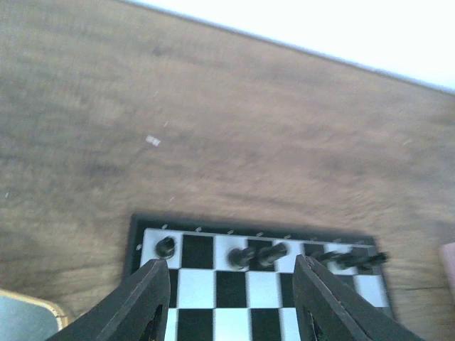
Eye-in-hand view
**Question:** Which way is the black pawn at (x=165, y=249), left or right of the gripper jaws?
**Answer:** left

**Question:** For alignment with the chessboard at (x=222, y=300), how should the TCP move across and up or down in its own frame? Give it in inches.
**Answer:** left by 0.3 in / down by 5.1 in

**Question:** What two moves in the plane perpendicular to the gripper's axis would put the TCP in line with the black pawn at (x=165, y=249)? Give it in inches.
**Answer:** left by 2.2 in / down by 3.5 in

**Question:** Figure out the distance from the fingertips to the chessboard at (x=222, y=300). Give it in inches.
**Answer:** 6.5 in

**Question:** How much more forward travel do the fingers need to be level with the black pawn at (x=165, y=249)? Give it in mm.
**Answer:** 118 mm

